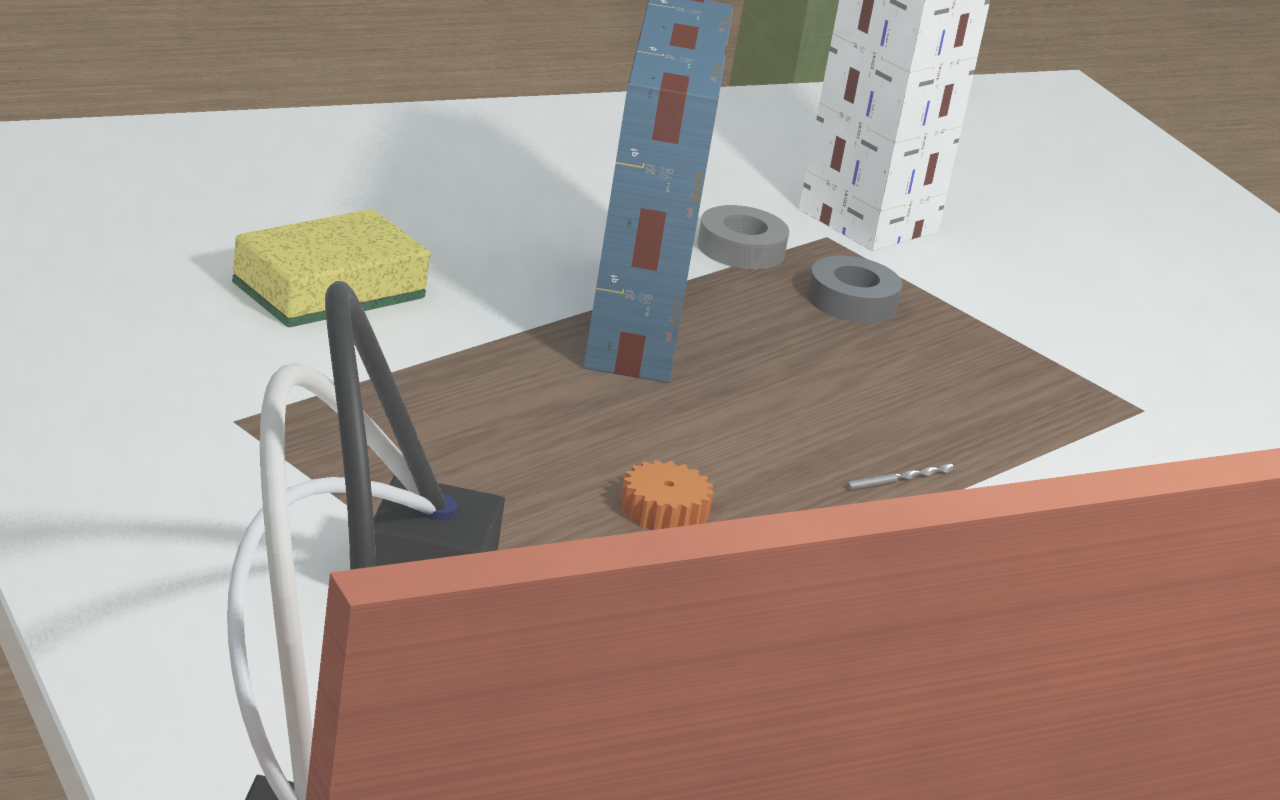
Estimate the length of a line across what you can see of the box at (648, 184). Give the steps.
Physical span ≈ 5.5 cm
Endpoints: (613, 179), (701, 194)
Span in pixels = √((701 − 613)² + (194 − 179)²) = 89 px
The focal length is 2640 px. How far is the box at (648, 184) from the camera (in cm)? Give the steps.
Distance = focal length × physical span / span in pixels = 2640 × 5.5 / 89 = 163.1 cm
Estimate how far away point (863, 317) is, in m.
1.779
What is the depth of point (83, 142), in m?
1.849
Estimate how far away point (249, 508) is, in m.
1.466
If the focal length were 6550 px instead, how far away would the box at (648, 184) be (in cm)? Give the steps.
Distance = focal length × physical span / span in pixels = 6550 × 5.5 / 89 = 404.8 cm
